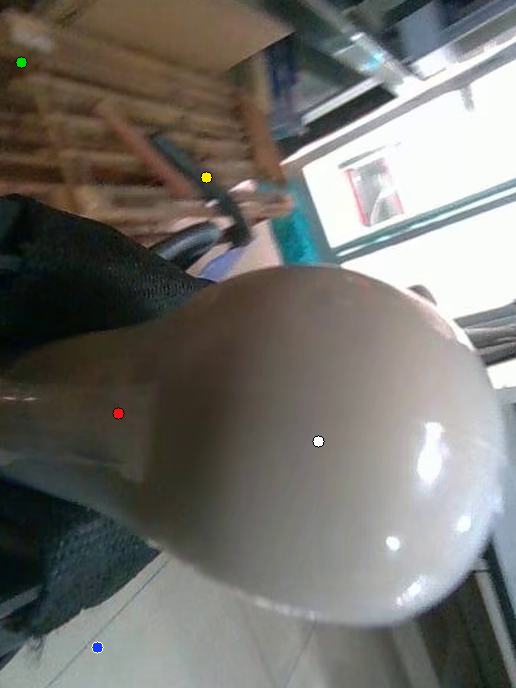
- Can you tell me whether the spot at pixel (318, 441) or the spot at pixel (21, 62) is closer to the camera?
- The spot at pixel (318, 441).
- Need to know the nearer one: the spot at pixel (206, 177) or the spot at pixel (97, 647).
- The spot at pixel (206, 177).
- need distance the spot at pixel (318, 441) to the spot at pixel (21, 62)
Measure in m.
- 0.674m.
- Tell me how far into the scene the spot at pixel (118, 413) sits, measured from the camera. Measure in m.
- 0.061m.
